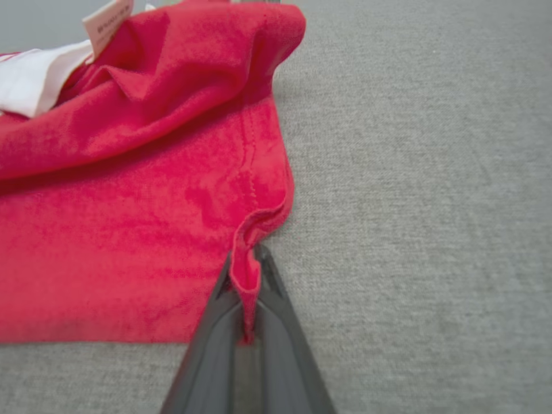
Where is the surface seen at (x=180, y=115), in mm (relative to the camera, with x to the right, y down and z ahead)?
(-39, -37, 115)

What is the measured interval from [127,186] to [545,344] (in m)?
0.142

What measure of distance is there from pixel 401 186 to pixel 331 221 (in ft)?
0.098

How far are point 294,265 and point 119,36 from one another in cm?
11.4

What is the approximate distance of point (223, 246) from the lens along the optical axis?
0.093 m

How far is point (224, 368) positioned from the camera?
0.057 metres

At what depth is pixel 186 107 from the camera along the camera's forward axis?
115mm

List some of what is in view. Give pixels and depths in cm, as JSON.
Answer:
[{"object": "red hem", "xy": [245, 276], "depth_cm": 8.3}]

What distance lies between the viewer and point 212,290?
85 millimetres

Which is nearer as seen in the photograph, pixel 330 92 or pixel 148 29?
pixel 148 29

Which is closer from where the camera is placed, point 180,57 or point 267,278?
point 267,278

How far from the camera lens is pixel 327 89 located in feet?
0.490

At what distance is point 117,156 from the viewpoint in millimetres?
117

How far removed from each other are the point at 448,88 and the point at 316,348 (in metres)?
0.135

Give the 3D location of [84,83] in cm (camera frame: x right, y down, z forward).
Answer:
(-8.1, -5.3, 11.5)

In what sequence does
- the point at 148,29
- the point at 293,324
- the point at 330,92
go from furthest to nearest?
the point at 330,92 → the point at 148,29 → the point at 293,324

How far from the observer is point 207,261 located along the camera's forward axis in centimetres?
9.1

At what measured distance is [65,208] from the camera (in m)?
0.104
